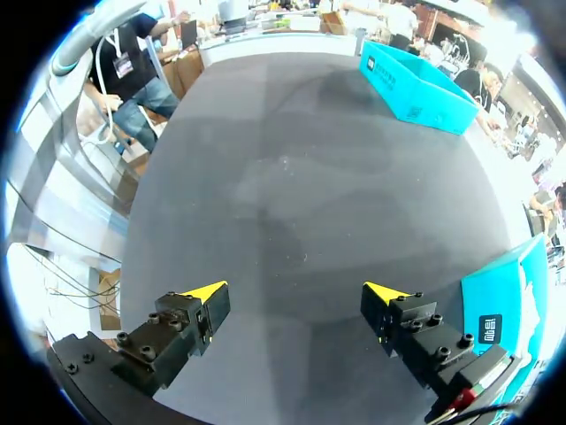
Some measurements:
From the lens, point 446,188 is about 30.8 cm away.
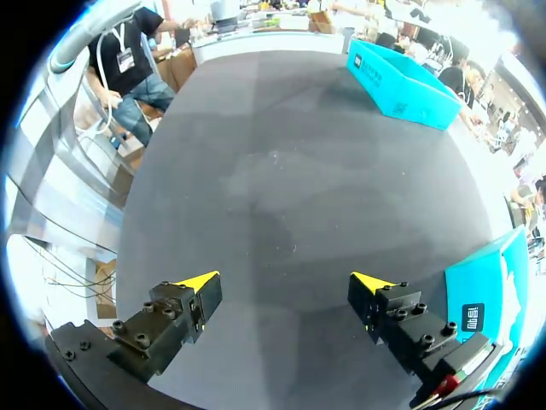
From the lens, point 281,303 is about 22.3 cm away.
